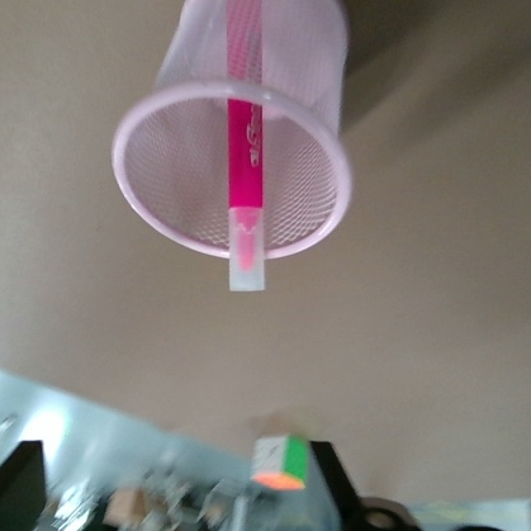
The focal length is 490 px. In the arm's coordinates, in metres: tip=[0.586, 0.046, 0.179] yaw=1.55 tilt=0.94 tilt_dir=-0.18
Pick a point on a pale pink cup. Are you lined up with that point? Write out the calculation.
Pale pink cup: at (183, 164)
Spot straight below the gripper: (227, 241)
Gap right in the image: about -0.024 m
Gap up in the image: about 0.016 m
Image right, in the arm's axes = (cos(yaw), sin(yaw)) = (cos(1.55), sin(1.55)) = (0.021, 1.000)
Image up, in the arm's axes = (-sin(yaw), cos(yaw)) = (-1.000, 0.021)
Move = gap right * image right + gap up * image up = -0.024 * (0.021, 1.000) + 0.016 * (-1.000, 0.021) = (-0.017, -0.024) m
New position = tip + move = (0.586, 0.046) + (-0.017, -0.024) = (0.569, 0.022) m
Length of the move = sqrt((-0.017)^2 + (-0.024)^2) = 0.029 m
Lined up (within 0.02 m)? 0.029 >= 0.02, so no
